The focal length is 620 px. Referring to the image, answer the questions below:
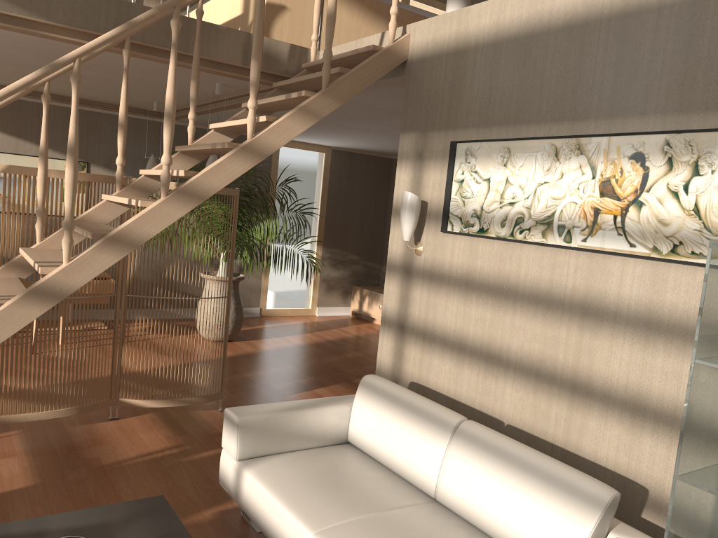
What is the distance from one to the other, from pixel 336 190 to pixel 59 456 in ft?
19.2

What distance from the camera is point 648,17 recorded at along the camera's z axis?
2435 mm

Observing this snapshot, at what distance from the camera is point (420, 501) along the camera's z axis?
2.61 m

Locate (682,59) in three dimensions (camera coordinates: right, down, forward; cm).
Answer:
(121, -78, 232)

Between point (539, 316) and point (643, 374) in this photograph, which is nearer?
point (643, 374)

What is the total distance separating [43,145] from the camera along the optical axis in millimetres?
3515

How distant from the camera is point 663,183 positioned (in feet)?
7.72

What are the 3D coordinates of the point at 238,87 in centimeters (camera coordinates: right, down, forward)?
(-99, -149, 510)

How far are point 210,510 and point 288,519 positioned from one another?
89 cm

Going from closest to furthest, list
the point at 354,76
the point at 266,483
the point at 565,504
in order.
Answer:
the point at 565,504, the point at 266,483, the point at 354,76

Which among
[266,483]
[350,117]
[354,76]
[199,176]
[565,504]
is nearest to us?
[565,504]

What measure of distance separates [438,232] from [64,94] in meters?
5.08

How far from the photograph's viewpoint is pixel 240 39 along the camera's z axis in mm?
4198

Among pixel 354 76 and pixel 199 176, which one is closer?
pixel 199 176

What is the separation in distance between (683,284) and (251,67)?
7.36 feet

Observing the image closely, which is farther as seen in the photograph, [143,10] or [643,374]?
[143,10]

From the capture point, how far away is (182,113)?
271 inches

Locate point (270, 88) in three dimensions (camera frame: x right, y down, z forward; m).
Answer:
(-0.71, -1.44, 4.96)

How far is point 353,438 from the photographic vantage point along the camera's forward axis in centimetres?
315

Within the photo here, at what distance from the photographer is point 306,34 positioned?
5567 mm

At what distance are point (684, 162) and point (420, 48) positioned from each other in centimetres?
178

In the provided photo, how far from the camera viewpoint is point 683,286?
90.3 inches

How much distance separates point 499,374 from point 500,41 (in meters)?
1.64
